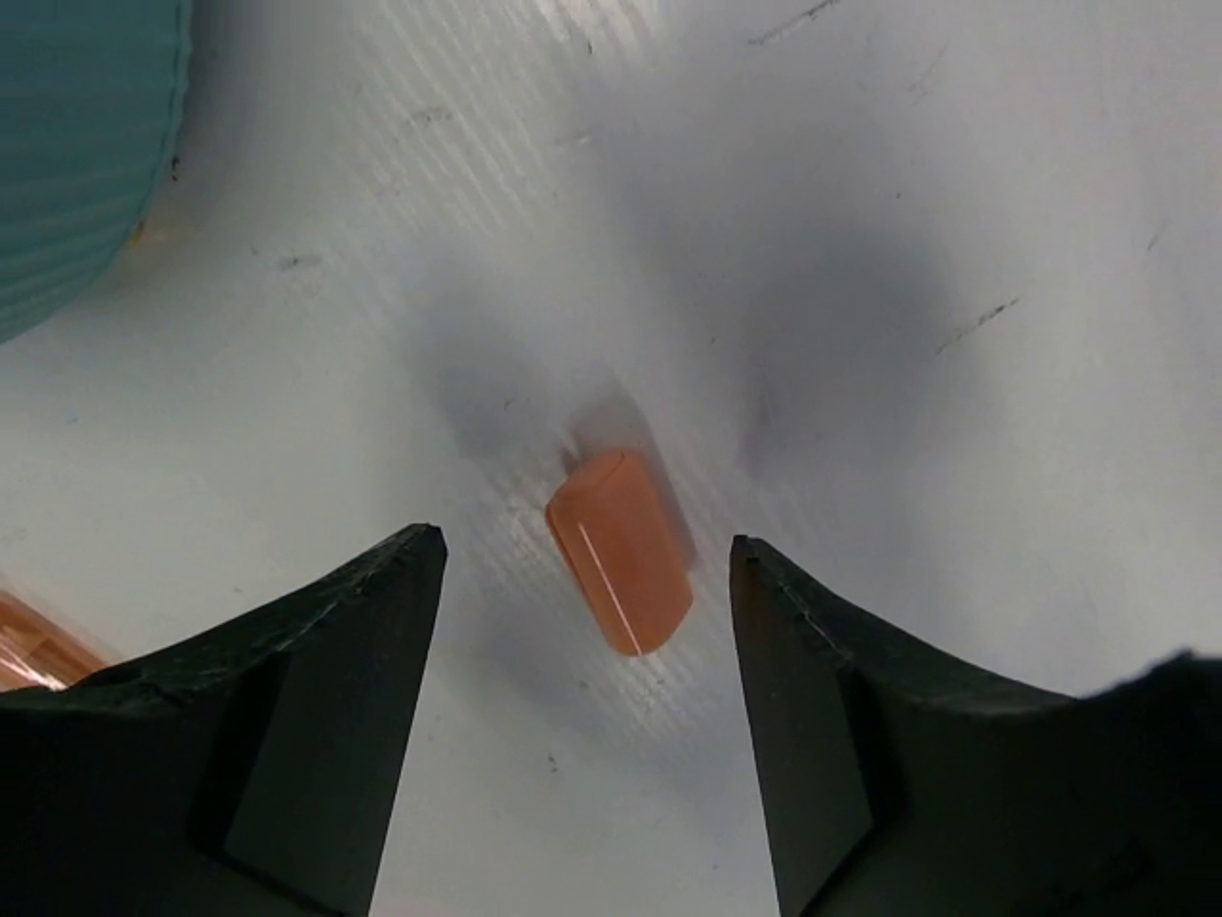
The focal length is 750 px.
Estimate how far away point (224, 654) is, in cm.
8.3
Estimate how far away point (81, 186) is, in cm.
10.3
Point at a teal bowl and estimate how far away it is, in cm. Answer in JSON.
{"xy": [77, 153], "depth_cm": 9.9}
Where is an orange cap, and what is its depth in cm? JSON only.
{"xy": [621, 551], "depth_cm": 15.5}
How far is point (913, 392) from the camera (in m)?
0.152
